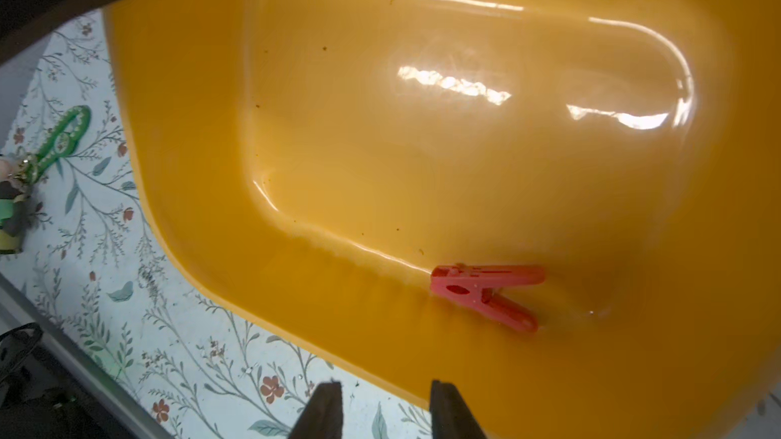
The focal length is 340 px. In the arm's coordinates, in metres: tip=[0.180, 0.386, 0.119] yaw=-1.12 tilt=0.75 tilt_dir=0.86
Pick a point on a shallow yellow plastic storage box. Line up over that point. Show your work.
Shallow yellow plastic storage box: pixel (581, 97)
Where the gripper would land: (436, 360)
Error right in the picture ≈ 0.066 m
Error up in the picture ≈ 0.100 m
Picture right, in the arm's axes = (cos(yaw), sin(yaw)) = (cos(-1.12), sin(-1.12)) = (0.436, -0.900)
Picture up, in the arm's axes = (-sin(yaw), cos(yaw)) = (0.900, 0.436)
Move = error right × picture right + error up × picture up = 0.066 × (0.436, -0.900) + 0.100 × (0.900, 0.436) = (0.119, -0.016) m
Goal = tip + move = (0.180, 0.386) + (0.119, -0.016) = (0.299, 0.370) m
Distance to move = √(0.119² + (-0.016)²) = 0.120 m
Lined up already (within 0.02 m)? 0.120 ≥ 0.02, so no
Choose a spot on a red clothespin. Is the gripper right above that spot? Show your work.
Red clothespin: pixel (464, 284)
Where the gripper would land: (436, 360)
Error right in the picture ≈ 0.012 m
Error up in the picture ≈ 0.032 m
Picture right, in the arm's axes = (cos(yaw), sin(yaw)) = (cos(-1.12), sin(-1.12)) = (0.436, -0.900)
Picture up, in the arm's axes = (-sin(yaw), cos(yaw)) = (0.900, 0.436)
Move = error right × picture right + error up × picture up = 0.012 × (0.436, -0.900) + 0.032 × (0.900, 0.436) = (0.034, 0.003) m
Goal = tip + move = (0.180, 0.386) + (0.034, 0.003) = (0.214, 0.389) m
Distance to move = √(0.034² + 0.003²) = 0.034 m
Lined up (within 0.02 m)? 0.034 ≥ 0.02, so no
